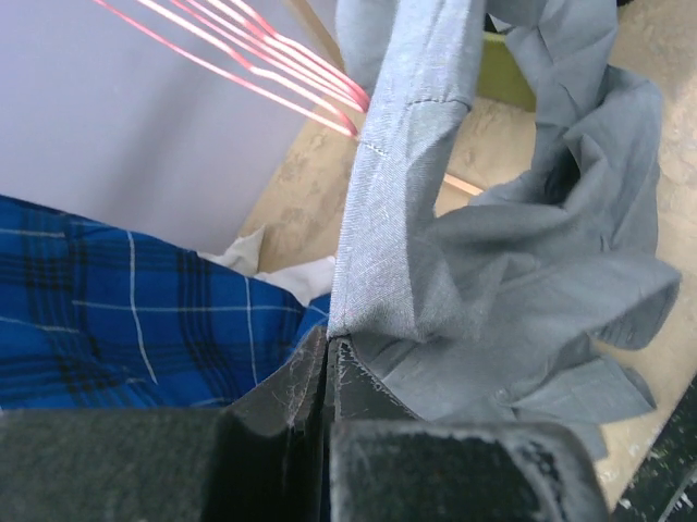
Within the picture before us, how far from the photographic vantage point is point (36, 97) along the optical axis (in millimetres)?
525

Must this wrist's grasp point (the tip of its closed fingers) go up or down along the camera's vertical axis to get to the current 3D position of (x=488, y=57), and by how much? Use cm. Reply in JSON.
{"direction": "up", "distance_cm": 28.1}

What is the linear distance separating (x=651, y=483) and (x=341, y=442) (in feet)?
1.773

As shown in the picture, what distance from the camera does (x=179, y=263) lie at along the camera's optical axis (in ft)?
1.595

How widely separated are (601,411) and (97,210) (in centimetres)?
71.5

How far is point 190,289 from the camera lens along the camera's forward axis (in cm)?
48.0

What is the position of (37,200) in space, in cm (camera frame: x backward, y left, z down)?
(-57.6, 43.6, -8.8)

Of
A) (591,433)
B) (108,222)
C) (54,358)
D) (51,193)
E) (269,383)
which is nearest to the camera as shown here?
(269,383)

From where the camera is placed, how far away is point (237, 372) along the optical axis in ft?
1.578

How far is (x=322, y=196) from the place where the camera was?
2.435 ft

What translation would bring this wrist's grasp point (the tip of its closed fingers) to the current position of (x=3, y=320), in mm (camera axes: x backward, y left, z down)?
(-189, 274, 20)

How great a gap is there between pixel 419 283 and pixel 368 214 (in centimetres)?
3.0

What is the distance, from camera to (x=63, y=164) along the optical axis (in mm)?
579

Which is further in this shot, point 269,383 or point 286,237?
point 286,237

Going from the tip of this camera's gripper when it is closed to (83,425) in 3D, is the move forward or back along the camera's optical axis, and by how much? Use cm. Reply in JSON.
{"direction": "back", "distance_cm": 11.6}

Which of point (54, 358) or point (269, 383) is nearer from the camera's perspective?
point (269, 383)

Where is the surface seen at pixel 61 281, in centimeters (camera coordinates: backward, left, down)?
(-39.6, 27.7, 1.5)

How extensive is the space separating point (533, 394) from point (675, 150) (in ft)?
1.117

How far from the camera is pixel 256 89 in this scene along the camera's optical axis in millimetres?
717

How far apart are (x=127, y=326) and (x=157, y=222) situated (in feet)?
1.104

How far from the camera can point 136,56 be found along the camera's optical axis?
1.911 ft

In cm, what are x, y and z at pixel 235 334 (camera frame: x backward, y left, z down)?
(-49.7, 13.9, 8.2)

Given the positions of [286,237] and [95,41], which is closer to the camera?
[95,41]

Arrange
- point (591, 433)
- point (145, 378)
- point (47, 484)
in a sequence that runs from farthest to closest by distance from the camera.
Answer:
point (591, 433) > point (145, 378) > point (47, 484)

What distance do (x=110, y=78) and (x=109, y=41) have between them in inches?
1.81

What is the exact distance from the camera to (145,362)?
410 mm

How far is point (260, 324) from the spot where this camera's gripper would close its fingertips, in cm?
38.2
